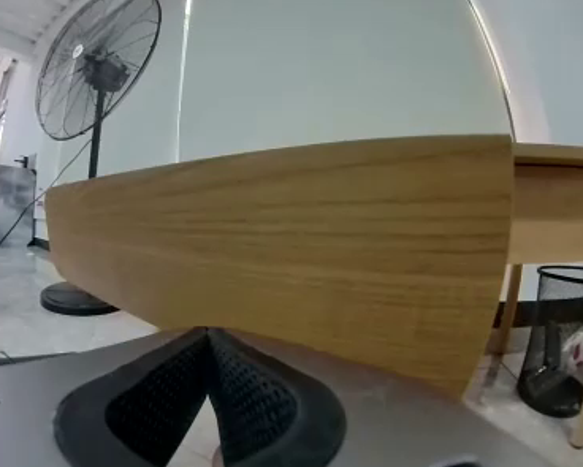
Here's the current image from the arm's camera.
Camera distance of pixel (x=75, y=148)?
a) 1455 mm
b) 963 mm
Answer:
a)
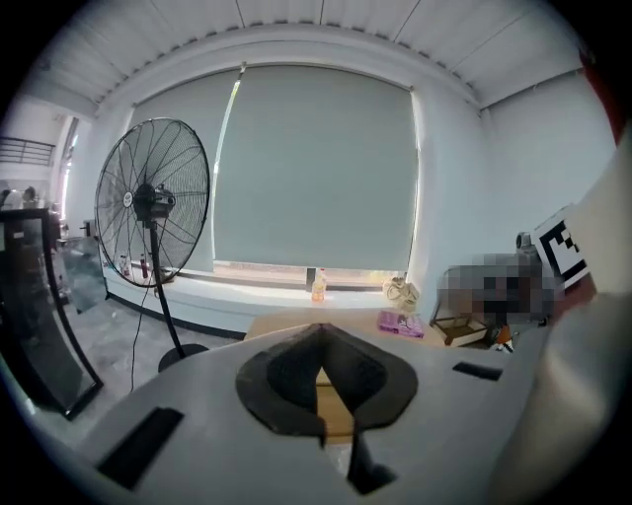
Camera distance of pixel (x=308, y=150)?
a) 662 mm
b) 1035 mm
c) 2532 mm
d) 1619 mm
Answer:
b)
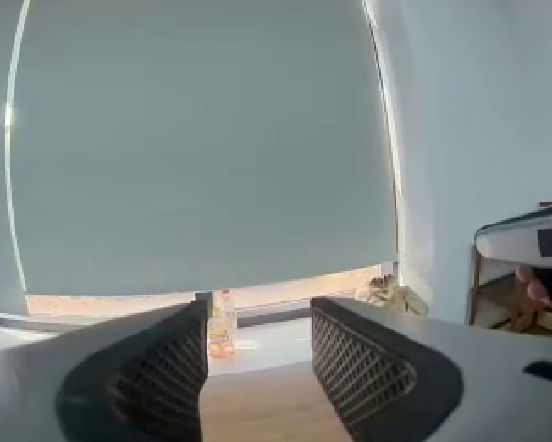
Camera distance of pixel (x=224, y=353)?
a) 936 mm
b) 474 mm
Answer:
a)
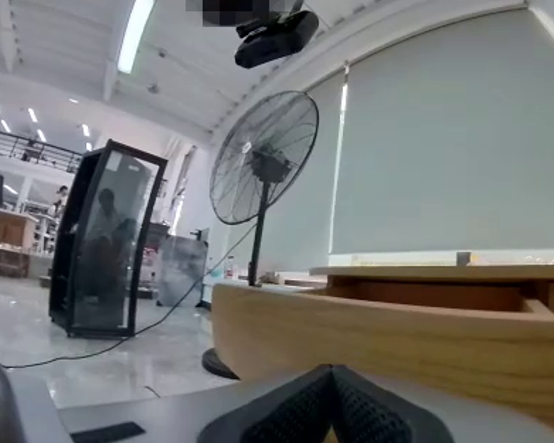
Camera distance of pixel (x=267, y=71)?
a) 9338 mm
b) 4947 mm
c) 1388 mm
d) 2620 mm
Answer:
d)
